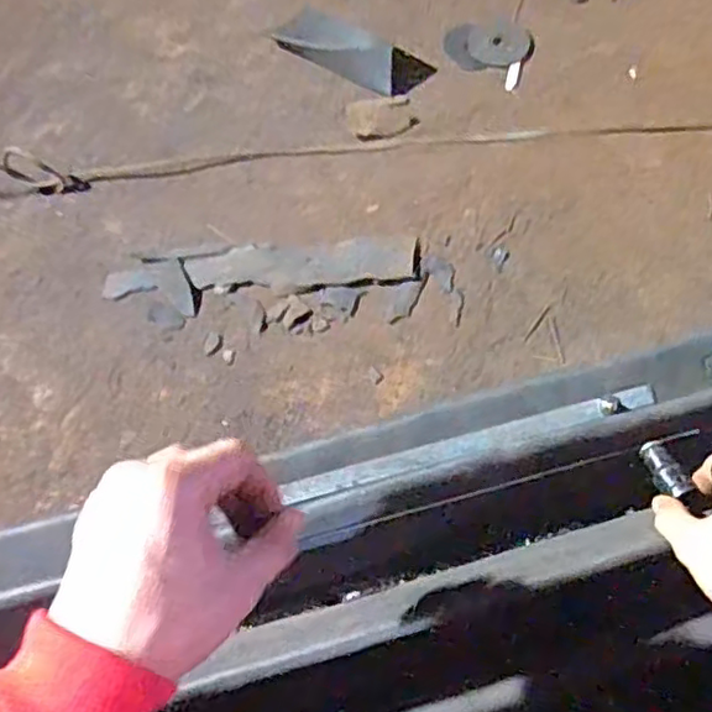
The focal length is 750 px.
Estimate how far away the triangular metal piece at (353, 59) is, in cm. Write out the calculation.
Edges: (287, 21), (419, 86)
Physical size ~ 20.4 cm
Size in pixels = sqrt((419 - 287)**2 + (86 - 21)**2) = 147 px
Distance = focal length * physical size / size in pixels = 750 * 20.4 / 147 = 104.1 cm
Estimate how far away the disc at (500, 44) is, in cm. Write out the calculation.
Edges: (467, 46), (533, 46)
Physical size ~ 9.1 cm
Size in pixels = 533 - 467 = 66 px
Distance = focal length * physical size / size in pixels = 750 * 9.1 / 66 = 103.4 cm
